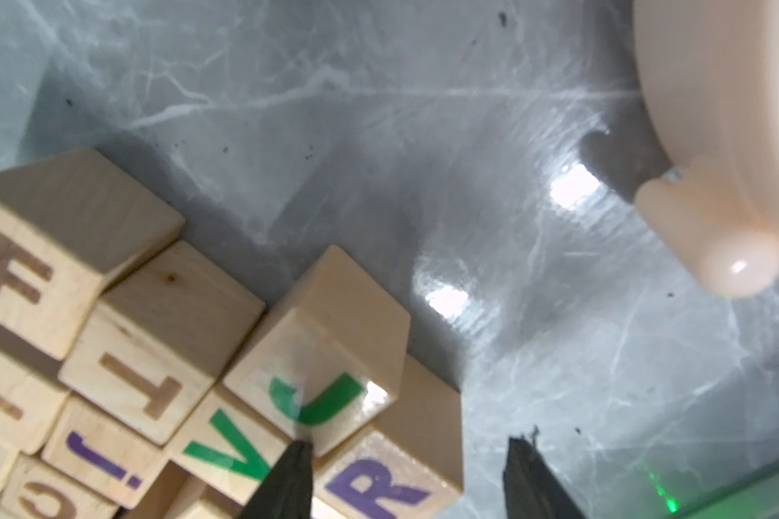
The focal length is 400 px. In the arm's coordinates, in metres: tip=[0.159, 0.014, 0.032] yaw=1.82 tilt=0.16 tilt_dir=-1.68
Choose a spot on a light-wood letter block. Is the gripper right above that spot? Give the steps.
Light-wood letter block: pixel (60, 222)
Spot straight below the gripper: (393, 464)
Gap right in the picture: about -0.071 m
Gap up in the picture: about 0.053 m
Picture right, in the arm's axes = (cos(yaw), sin(yaw)) = (cos(1.82), sin(1.82)) = (-0.247, 0.969)
Picture up, in the arm's axes = (-sin(yaw), cos(yaw)) = (-0.969, -0.247)
Move = gap right * picture right + gap up * picture up = -0.071 * (-0.247, 0.969) + 0.053 * (-0.969, -0.247) = (-0.034, -0.082) m
Target = tip + move = (0.159, 0.014) + (-0.034, -0.082) = (0.125, -0.068) m
Length of the move = sqrt((-0.034)^2 + (-0.082)^2) = 0.089 m
Lined up (within 0.02 m)? 0.089 >= 0.02, so no
